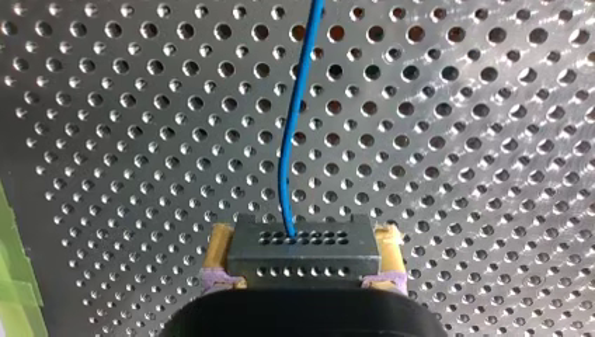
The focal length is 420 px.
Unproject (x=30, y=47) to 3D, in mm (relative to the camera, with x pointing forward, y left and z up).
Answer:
(237, 151, 75)

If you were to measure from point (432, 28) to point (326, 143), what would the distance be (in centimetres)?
8.3

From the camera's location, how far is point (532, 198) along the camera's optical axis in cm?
25.6

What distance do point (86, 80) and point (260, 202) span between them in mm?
124

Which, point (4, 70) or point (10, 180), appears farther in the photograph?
point (10, 180)

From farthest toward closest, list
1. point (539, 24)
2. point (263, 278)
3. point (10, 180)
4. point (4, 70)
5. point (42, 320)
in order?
point (42, 320) > point (10, 180) > point (4, 70) > point (539, 24) > point (263, 278)

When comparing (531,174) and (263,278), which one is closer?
(263,278)

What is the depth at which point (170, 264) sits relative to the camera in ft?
1.012

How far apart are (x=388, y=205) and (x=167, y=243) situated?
0.508ft

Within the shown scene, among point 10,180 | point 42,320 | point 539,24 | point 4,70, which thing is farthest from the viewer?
point 42,320

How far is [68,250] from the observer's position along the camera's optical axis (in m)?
0.310

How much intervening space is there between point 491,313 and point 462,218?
0.088 metres

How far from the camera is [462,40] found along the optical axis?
0.215 m

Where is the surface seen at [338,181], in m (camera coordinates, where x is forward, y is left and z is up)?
(0.262, -0.025, -0.001)

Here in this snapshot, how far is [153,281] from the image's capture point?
31.8 cm

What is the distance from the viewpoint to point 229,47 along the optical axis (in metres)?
0.227

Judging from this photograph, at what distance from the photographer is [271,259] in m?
0.113

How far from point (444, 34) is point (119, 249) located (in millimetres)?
254

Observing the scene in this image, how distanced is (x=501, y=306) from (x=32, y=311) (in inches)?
14.38

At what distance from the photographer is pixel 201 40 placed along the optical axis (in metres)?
0.226

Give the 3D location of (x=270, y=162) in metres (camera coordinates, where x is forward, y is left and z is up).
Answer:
(0.264, 0.018, 0.011)

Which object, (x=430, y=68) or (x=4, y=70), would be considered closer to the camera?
(x=430, y=68)

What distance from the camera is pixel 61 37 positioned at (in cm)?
23.2
